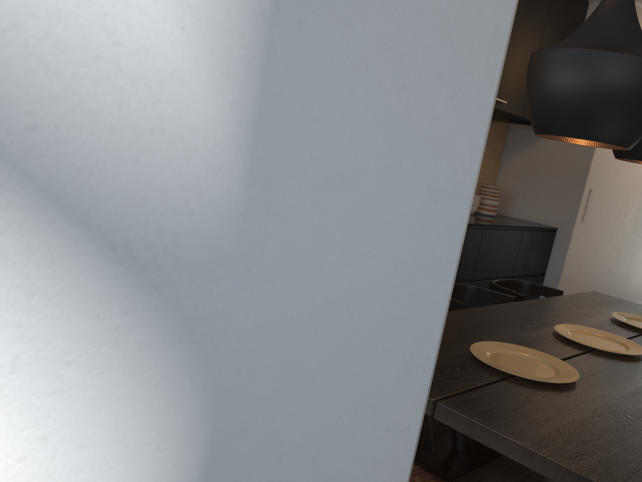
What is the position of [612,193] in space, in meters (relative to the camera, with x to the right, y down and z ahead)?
(2.74, -0.45, 5.73)

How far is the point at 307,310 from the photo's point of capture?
0.74ft

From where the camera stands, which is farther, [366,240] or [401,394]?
[401,394]

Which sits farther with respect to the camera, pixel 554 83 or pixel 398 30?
pixel 554 83

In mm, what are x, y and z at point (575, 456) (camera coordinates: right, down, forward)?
(592, 500, 1376)

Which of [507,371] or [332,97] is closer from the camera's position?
[332,97]

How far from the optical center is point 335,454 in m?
0.26

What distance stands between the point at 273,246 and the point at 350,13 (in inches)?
3.1

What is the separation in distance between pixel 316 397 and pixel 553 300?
322cm

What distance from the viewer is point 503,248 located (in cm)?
482

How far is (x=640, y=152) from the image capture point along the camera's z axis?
225cm

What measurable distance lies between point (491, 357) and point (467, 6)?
191 cm

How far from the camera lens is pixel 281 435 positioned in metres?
0.23

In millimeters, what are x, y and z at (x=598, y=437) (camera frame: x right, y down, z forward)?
(706, 499, 1508)

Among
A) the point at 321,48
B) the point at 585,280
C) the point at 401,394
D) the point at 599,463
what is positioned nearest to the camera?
the point at 321,48

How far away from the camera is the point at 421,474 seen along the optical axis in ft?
8.23

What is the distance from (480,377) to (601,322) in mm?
1344

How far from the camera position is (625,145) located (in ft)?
5.74

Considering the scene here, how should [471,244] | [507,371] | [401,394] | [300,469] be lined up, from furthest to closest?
[471,244] → [507,371] → [401,394] → [300,469]

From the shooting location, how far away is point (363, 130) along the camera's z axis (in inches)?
8.7

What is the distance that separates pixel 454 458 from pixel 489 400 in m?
1.20

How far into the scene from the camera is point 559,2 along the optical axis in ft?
16.2
